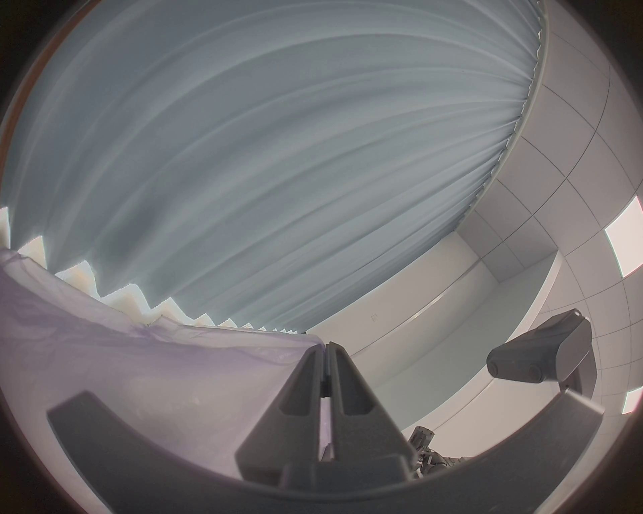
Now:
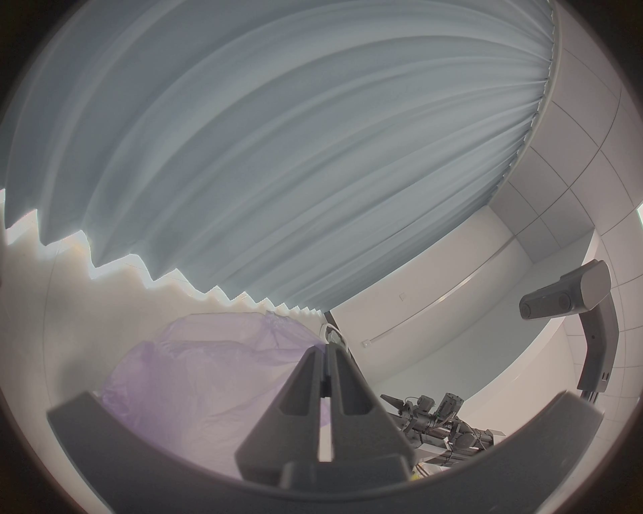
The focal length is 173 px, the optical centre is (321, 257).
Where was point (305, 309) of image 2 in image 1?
[283, 331]
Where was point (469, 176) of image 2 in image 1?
[433, 213]
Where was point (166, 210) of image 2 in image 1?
[168, 253]
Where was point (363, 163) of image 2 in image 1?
[335, 216]
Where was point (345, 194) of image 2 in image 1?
[319, 241]
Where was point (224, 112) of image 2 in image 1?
[226, 192]
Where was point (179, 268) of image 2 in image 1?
[172, 297]
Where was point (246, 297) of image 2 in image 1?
[231, 323]
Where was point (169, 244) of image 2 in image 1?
[169, 281]
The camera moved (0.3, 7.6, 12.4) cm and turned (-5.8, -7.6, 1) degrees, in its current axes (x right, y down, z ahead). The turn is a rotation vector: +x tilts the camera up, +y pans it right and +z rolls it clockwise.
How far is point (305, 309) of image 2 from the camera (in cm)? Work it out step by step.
In image 1: (283, 331)
Lens distortion: small
With the camera's turn undone = (283, 331) rotated by (5.8, 7.6, -1) degrees = (309, 310)
Shift in x = 309 - 305 = 4 px, too small to triangulate
Estimated depth ~ 164.7 cm
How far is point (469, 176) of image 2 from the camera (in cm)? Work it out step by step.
In image 1: (433, 213)
Lens distortion: too large to triangulate
Estimated depth ~ 84.8 cm
